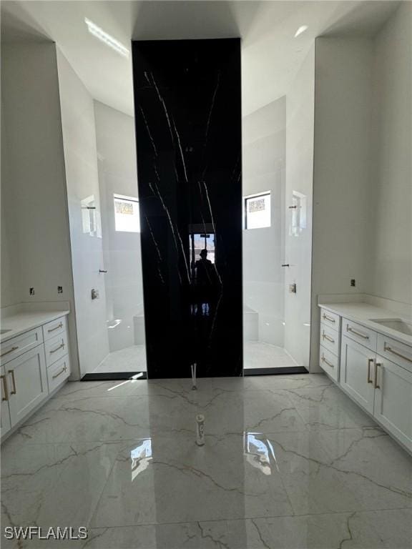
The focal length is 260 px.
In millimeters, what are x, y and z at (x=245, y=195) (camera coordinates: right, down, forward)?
(622, -1239, 4039)

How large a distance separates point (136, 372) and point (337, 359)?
7.08 feet

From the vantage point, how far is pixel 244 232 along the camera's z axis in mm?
4066

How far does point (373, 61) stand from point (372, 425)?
11.2ft

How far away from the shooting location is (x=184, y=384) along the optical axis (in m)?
2.73

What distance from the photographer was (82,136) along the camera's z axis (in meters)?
3.14

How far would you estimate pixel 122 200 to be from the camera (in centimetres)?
390

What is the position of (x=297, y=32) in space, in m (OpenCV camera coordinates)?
(0.87, -2.30, 2.45)

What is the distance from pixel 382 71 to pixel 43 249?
3810mm

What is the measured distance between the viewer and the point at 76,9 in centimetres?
217

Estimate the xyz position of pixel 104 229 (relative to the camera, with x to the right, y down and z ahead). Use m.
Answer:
(-1.45, -0.65, 3.69)

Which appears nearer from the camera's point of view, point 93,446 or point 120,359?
point 93,446

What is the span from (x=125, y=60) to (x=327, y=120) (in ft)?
7.17

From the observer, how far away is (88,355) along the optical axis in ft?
10.1

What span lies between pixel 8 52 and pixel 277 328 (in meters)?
4.42

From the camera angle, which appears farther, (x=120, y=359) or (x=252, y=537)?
(x=120, y=359)

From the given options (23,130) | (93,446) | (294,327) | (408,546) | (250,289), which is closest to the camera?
(408,546)

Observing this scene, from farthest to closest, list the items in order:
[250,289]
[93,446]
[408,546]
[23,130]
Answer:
[250,289], [23,130], [93,446], [408,546]

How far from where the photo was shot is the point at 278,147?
11.9 feet

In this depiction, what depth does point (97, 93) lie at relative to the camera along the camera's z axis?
10.8 feet

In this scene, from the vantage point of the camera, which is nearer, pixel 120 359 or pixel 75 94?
pixel 75 94

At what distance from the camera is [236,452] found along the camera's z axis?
1.76 meters

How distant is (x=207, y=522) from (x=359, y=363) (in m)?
1.58
